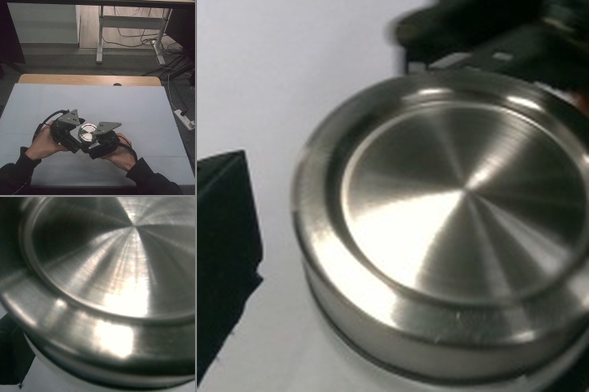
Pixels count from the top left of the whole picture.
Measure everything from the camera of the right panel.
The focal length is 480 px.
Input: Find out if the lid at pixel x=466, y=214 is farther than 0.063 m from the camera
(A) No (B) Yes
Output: (B) Yes
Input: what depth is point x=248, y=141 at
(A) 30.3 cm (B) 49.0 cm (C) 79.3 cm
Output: (A) 30.3 cm
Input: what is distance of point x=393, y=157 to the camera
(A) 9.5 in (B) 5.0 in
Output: (B) 5.0 in
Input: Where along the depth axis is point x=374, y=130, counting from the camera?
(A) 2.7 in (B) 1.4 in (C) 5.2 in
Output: (C) 5.2 in
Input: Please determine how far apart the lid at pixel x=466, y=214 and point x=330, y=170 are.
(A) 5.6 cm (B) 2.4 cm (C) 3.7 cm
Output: (C) 3.7 cm
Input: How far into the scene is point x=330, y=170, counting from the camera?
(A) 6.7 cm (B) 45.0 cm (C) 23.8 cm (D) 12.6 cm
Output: (D) 12.6 cm
